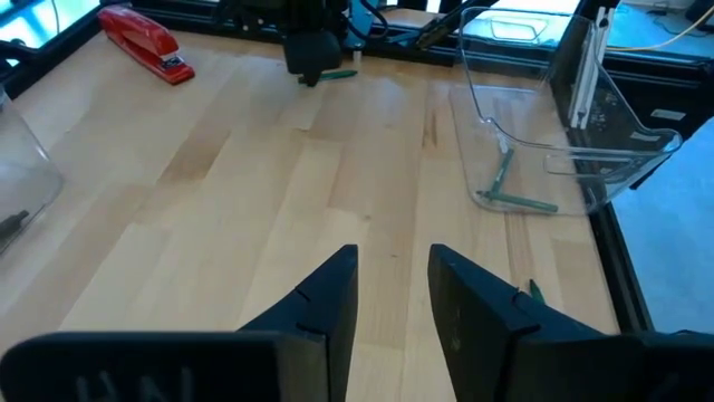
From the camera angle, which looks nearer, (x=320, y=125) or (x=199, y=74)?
(x=320, y=125)

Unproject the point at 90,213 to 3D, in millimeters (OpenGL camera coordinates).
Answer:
(-273, -9, -363)

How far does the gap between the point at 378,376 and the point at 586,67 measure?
1.547 feet

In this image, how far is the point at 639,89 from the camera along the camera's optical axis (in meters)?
0.55

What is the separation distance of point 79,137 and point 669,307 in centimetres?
174.7

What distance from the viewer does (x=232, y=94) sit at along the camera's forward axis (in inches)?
19.45

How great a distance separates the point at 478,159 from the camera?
17.35 inches

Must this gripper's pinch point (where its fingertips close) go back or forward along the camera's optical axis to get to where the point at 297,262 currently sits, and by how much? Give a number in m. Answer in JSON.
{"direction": "forward", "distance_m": 0.232}

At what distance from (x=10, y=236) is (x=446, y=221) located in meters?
0.43

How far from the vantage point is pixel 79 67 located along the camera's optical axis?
51.2 cm

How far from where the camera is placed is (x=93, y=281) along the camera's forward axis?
31.8cm

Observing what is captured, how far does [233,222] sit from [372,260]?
0.14 m

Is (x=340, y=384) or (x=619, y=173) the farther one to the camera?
(x=619, y=173)

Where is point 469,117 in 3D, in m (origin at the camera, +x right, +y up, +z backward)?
(0.148, 0.118, -0.489)

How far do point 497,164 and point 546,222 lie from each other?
89 millimetres

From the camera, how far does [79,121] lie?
445 mm

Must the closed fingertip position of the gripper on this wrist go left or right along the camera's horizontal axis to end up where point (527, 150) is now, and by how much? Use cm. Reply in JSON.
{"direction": "right", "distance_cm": 13.6}

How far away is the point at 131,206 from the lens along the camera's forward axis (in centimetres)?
37.2

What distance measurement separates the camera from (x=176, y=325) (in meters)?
0.30

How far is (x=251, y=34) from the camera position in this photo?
1.895ft

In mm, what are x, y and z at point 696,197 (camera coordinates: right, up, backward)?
(1545, 36, -1642)

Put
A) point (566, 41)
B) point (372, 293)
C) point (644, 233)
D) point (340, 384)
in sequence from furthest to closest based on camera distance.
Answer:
point (644, 233) > point (566, 41) > point (372, 293) > point (340, 384)

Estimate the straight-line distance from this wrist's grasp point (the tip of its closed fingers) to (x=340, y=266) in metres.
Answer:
0.03

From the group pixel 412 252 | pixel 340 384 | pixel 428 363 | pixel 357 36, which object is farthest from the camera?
pixel 357 36

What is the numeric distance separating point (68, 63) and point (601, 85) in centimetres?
73.4

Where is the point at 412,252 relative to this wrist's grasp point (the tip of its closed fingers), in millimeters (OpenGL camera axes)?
(41, -28, -246)

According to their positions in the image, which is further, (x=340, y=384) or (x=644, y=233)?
(x=644, y=233)
